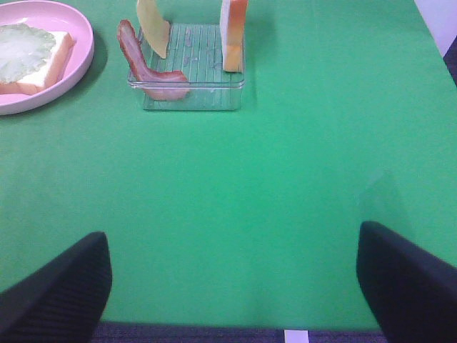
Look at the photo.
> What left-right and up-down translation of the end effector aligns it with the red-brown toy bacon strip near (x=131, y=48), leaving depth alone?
4.0 inches left, then 1.8 inches up
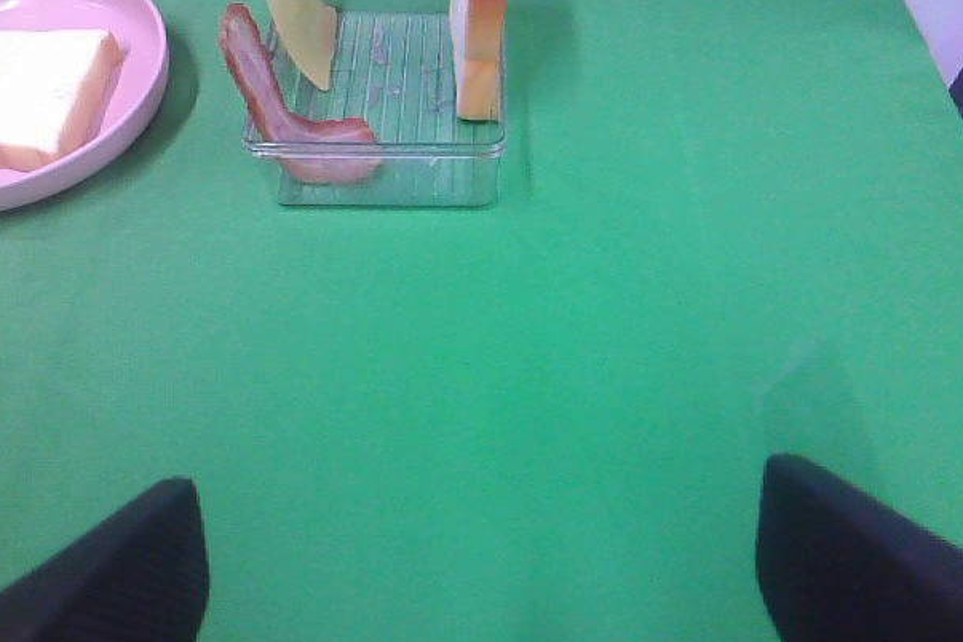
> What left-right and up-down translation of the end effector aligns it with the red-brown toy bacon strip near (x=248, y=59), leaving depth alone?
4.1 inches left, then 1.9 inches up
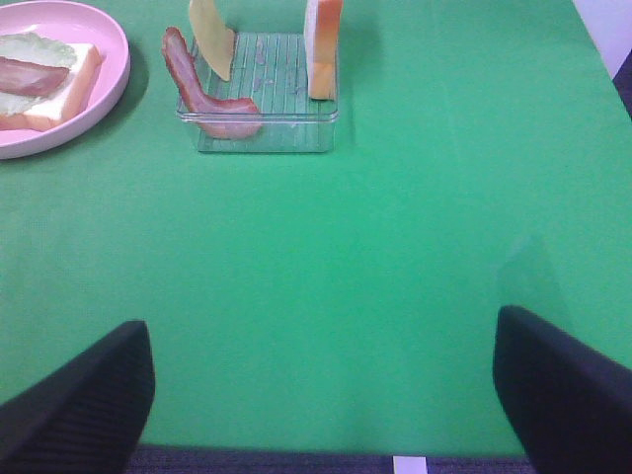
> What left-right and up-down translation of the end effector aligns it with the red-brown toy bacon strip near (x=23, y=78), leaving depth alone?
10.1 inches left, then 1.2 inches up
